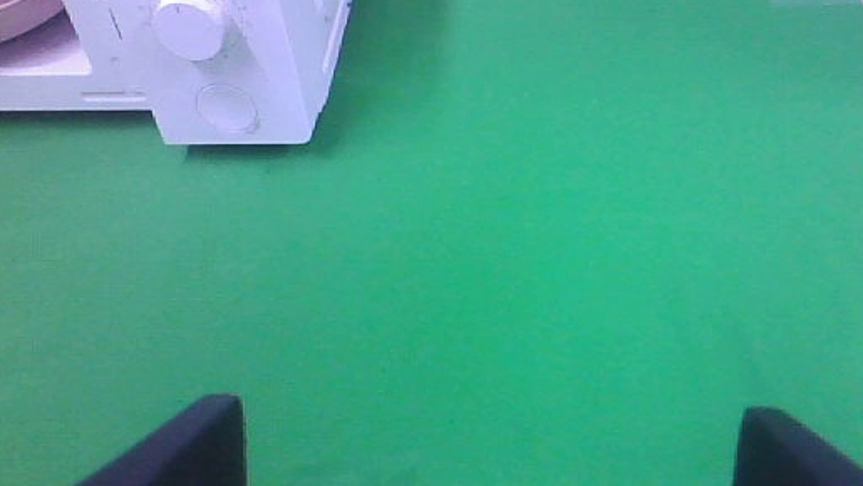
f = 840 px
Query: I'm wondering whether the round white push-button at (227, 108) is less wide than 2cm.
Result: No.
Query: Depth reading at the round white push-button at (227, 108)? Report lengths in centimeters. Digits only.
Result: 49.7
